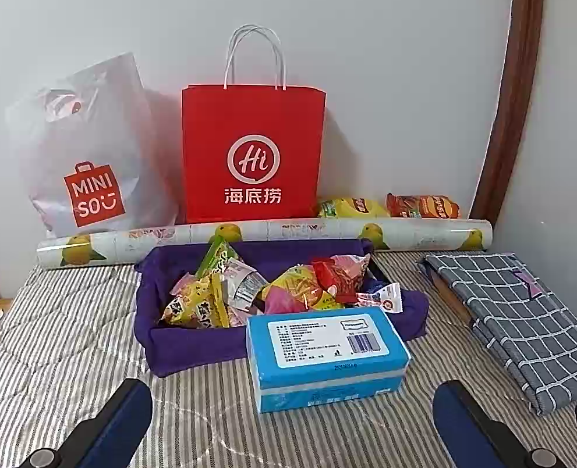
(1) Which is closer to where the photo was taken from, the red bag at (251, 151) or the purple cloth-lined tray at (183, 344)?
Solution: purple cloth-lined tray
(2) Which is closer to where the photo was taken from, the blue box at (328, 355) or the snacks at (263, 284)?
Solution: blue box
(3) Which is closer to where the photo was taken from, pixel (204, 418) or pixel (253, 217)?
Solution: pixel (204, 418)
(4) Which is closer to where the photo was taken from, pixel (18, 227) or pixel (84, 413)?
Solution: pixel (84, 413)
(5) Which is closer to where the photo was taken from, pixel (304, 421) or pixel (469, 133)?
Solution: pixel (304, 421)
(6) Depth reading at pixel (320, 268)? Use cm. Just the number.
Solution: 44.8
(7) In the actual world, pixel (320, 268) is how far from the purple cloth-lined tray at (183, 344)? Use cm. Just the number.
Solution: 19.1
